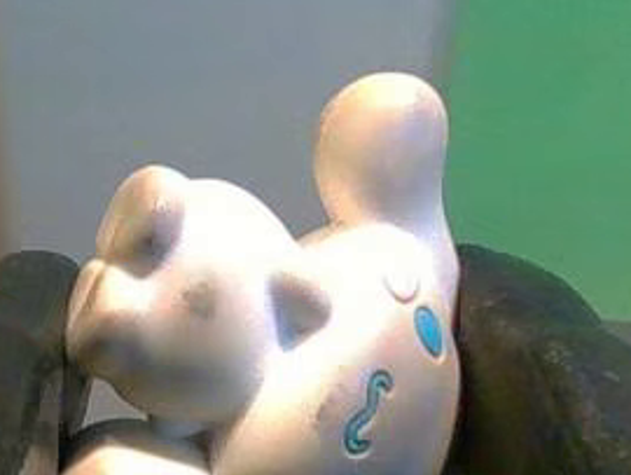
How far away from the viewer does the surface at <363, 462> sit (cm)?
=> 7.9 centimeters or so.
is the camera less than 11 centimeters away from the surface at <251, 445>
=> yes
At what distance from the camera does the surface at <50, 319> appear (cm)?
=> The depth is 8.1 centimeters.
How far do you reckon the surface at <85, 410> is from the surface at <251, 445> (cm)?
=> They're about 2.1 centimeters apart.
How far does the surface at <403, 47> lie from the point of view of this shot (cm)?
=> 57.1 centimeters, roughly.
What is the distance between the camera and the surface at <559, 333> (cm)?
=> Looks like 7.8 centimeters.
The surface at <272, 457>: more than 3 centimeters from the lens or not?
=> yes
Check whether the distance from the camera to the surface at <85, 410> is below 5.5 centimeters.
=> no
